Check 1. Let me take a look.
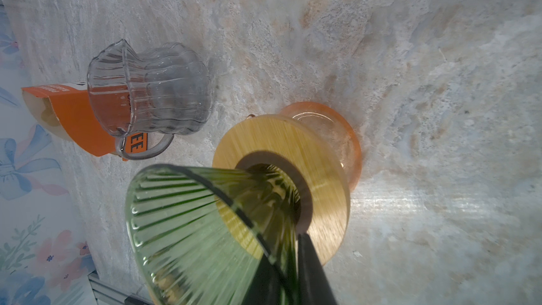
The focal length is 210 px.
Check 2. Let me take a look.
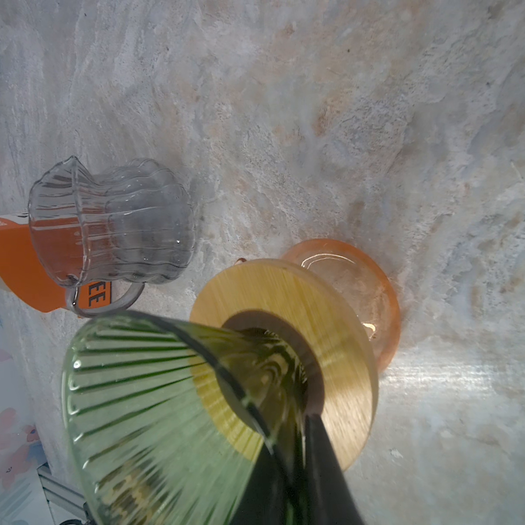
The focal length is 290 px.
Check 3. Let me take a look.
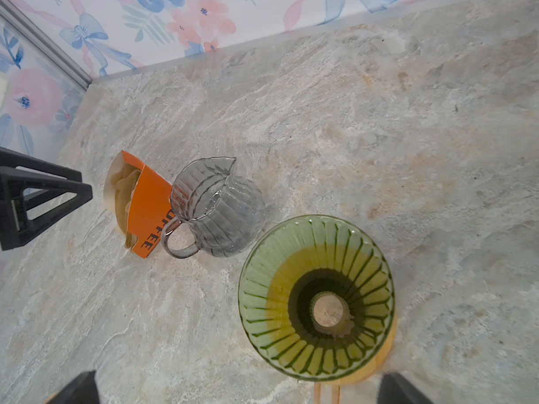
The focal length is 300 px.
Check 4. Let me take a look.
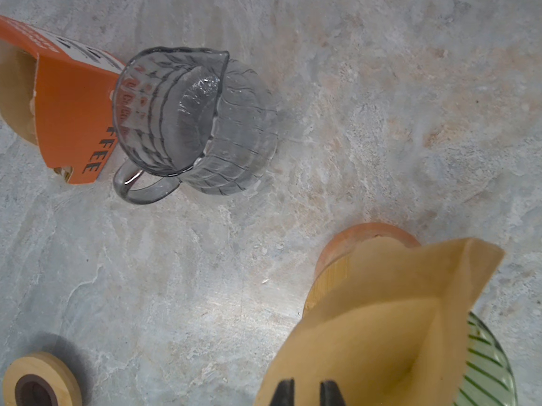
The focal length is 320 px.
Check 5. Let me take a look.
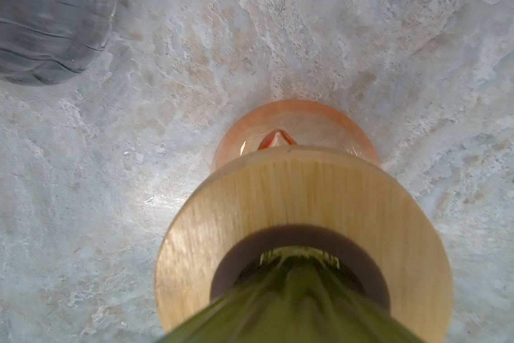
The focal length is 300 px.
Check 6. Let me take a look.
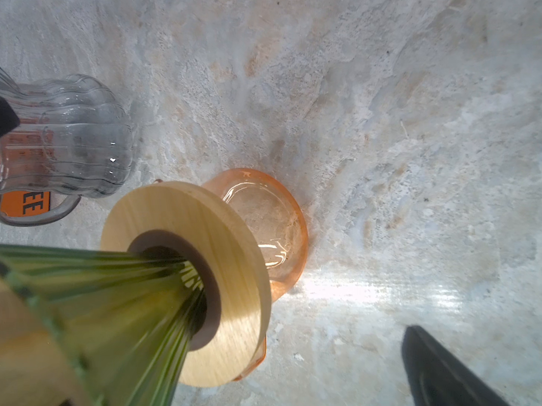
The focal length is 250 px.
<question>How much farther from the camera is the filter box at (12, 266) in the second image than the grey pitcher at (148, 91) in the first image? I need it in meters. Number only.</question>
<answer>0.051</answer>
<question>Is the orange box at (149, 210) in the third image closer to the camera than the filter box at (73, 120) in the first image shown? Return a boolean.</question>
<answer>False</answer>
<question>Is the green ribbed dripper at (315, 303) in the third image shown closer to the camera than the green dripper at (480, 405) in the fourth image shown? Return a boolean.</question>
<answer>False</answer>
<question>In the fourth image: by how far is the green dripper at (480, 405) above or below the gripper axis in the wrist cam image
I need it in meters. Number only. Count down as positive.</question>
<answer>0.039</answer>
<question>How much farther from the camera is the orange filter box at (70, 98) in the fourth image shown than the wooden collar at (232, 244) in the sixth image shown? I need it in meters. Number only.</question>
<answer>0.127</answer>
